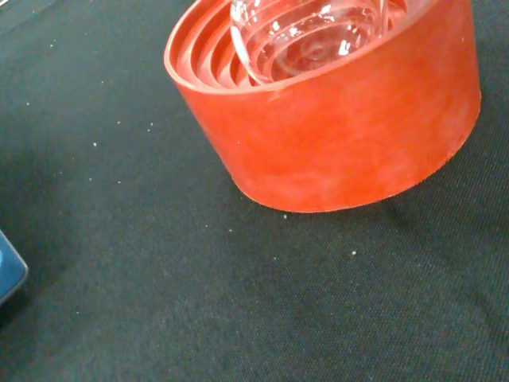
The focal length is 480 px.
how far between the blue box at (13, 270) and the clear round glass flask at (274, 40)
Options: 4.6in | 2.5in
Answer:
4.6in
